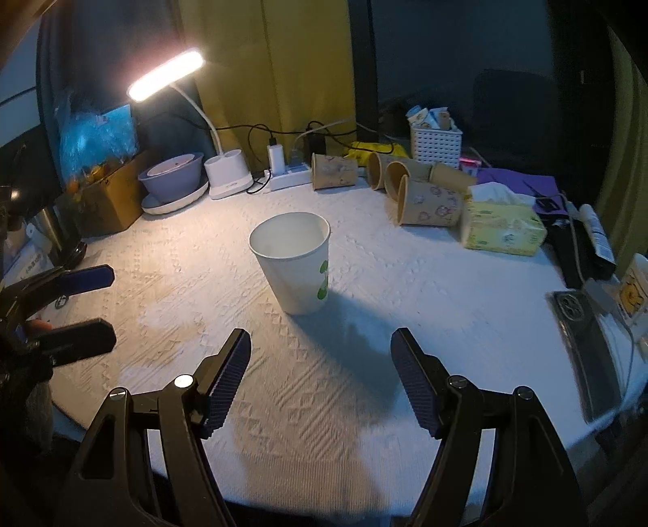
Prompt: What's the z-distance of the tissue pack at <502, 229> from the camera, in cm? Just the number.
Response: 25.5

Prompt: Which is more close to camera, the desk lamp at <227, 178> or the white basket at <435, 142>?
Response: white basket

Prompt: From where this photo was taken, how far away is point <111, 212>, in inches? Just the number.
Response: 15.3

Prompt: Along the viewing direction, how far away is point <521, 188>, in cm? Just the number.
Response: 35.4

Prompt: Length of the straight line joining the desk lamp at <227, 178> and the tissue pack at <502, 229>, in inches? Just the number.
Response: 21.2

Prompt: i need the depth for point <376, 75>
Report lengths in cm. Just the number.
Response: 44.6

